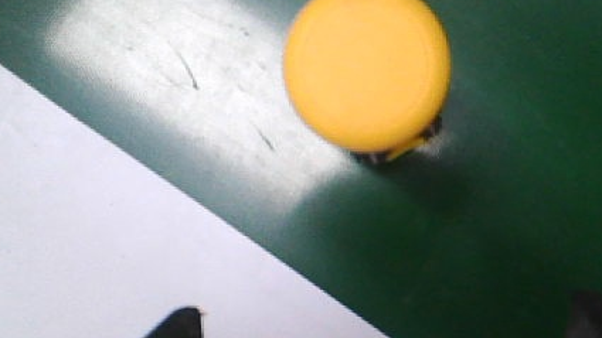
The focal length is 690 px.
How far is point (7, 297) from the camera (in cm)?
28.0
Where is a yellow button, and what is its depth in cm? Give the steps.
Pixel: (367, 61)
Endpoints: (285, 65), (449, 65)
Span in the image = 449 - 285 = 164 px
Real span ≈ 2.8 cm
Distance from the camera = focal length · real span / span in the image = 690 · 2.8 / 164 = 11.8 cm
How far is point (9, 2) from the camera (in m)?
0.216
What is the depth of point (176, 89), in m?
0.220
